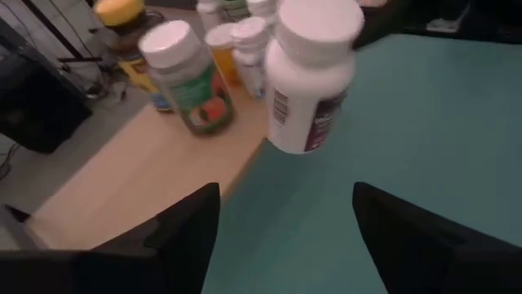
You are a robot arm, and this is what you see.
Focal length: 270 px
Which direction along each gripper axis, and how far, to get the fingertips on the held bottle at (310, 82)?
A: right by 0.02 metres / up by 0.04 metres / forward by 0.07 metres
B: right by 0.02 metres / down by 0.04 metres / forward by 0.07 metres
A: right by 0.02 metres / up by 0.04 metres / forward by 0.07 metres
